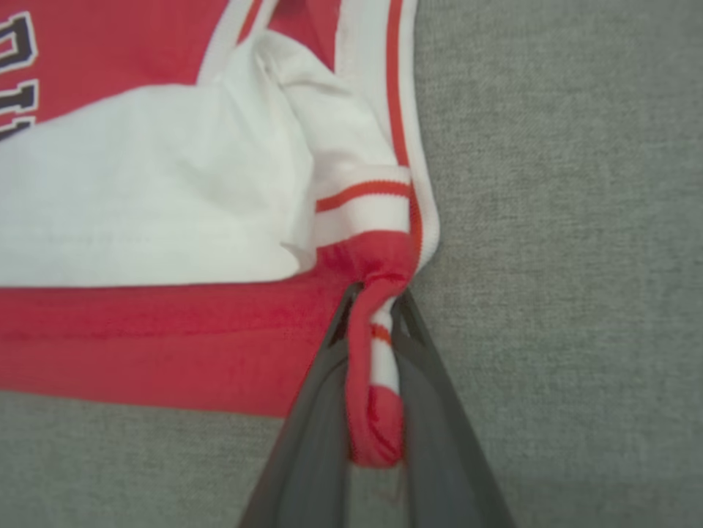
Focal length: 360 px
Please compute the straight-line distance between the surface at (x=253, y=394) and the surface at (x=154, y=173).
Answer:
2.6 inches
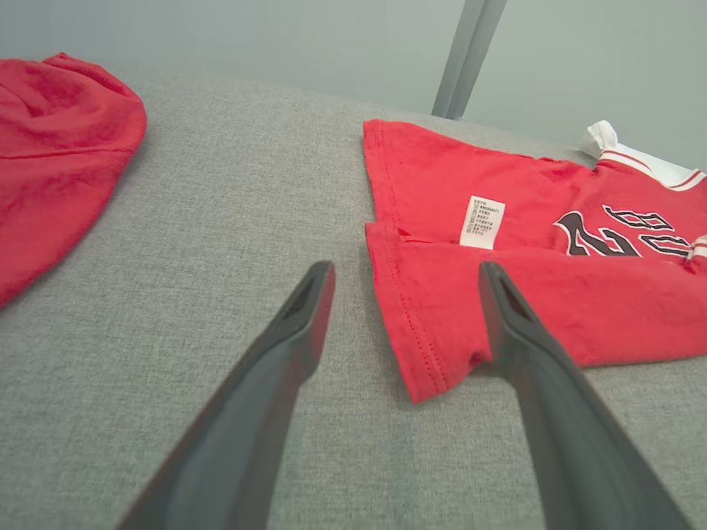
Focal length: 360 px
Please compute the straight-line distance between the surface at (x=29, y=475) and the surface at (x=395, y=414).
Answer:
5.6 inches
